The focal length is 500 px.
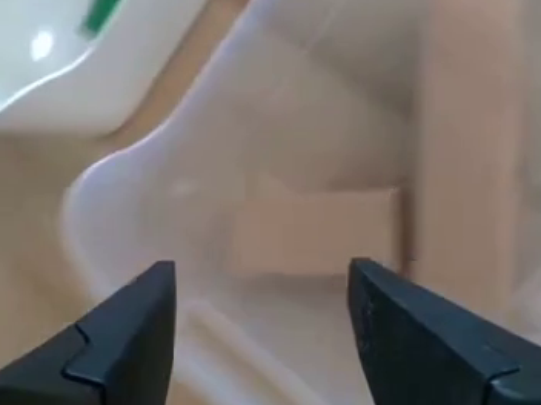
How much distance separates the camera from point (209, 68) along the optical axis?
0.693 ft

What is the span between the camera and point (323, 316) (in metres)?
0.20

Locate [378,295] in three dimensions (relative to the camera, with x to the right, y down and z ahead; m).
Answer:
(0.019, 0.016, 0.091)

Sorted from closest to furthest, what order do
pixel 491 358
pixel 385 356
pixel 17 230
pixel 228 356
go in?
pixel 491 358 < pixel 385 356 < pixel 228 356 < pixel 17 230

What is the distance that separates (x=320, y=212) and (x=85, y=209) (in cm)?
8.5

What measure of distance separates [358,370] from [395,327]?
12.2 cm

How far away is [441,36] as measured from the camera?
6.93 inches

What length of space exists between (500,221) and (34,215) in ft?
0.64

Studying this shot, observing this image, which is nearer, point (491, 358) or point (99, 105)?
point (491, 358)

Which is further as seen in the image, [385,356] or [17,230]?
[17,230]

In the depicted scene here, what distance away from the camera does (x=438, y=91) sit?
0.18 metres

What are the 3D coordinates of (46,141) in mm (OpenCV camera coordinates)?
(-107, -29, 227)

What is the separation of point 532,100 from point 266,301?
124mm

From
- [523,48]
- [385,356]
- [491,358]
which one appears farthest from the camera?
[523,48]

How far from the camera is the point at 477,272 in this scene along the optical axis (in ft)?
0.57

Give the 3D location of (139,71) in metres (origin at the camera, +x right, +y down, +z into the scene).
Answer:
(-0.054, -0.054, 0.199)

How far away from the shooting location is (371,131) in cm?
19.8

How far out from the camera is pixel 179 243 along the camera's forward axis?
0.21 metres

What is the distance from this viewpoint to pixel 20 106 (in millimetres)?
150

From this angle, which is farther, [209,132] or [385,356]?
[209,132]

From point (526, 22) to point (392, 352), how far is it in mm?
153

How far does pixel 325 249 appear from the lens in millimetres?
185

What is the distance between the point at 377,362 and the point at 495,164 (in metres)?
0.10
